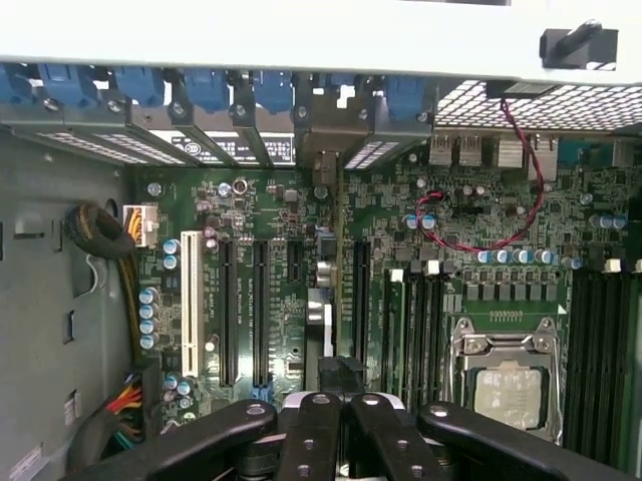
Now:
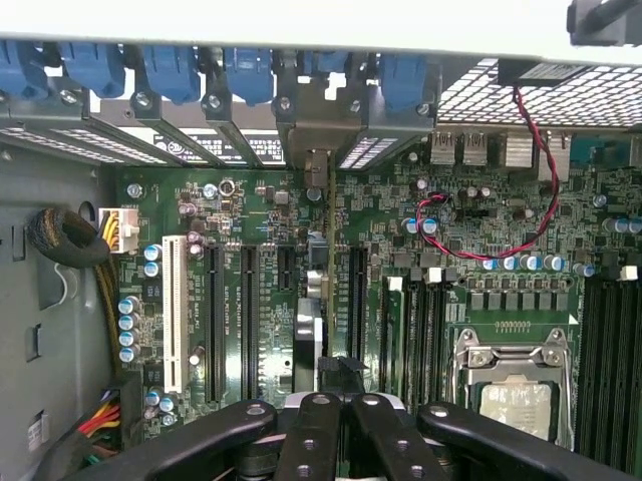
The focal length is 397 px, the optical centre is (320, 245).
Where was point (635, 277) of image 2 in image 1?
[618, 269]
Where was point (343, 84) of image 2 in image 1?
[352, 95]
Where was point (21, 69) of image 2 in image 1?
[79, 84]
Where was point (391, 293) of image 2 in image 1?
[393, 283]
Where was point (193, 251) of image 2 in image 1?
[208, 245]
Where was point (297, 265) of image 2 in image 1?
[305, 258]
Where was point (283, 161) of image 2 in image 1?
[292, 162]
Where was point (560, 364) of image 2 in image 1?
[549, 351]
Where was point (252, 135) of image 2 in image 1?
[265, 138]
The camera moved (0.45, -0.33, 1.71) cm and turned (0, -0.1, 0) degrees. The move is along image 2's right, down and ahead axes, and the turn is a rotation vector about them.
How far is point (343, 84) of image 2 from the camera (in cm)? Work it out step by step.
Same point in image 1: (352, 95)
Lens distortion: small
Corrected for the turn = (352, 95) rotated by (0, 0.1, 0) degrees = (353, 95)
Disparity in y = 95 - 84 = 11 px
Pixels from centre = 95 - 245 = -150 px
Depth = (focal length * move down - pixels from centre * move ahead) / disparity = (397 * (-0.33) - (-150) * 1.71) / 11 = (-131.01 - (-256.5)) / 11 = 125.49 / 11 = 11.4 cm
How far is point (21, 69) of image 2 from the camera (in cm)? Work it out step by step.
Same point in image 1: (79, 84)
Lens distortion: small
Corrected for the turn = (79, 84) rotated by (0, 0.1, 0) degrees = (80, 84)
Disparity in x = 80 - 21 = 59 px
Pixels from centre = 80 - 320 = -240 px
Depth = (focal length * move right - pixels from centre * move ahead) / disparity = (397 * 0.45 - (-240) * 1.71) / 59 = (178.65 - (-410.4)) / 59 = 589.05 / 59 = 10.0 cm
